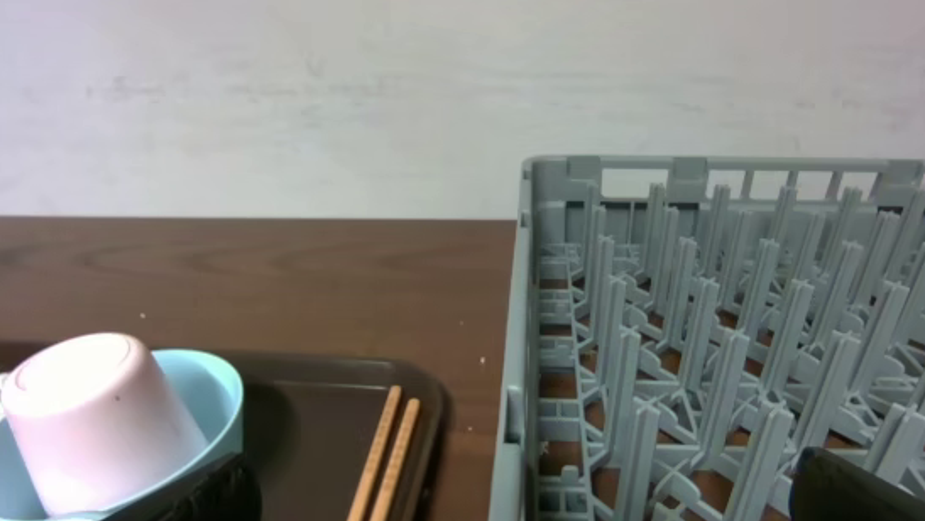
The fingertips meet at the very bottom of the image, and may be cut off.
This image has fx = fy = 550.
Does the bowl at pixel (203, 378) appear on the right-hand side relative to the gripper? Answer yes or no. No.
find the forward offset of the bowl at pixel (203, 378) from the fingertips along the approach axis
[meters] 0.195
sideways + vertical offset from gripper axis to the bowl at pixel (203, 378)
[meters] left: 0.180, down: 0.102
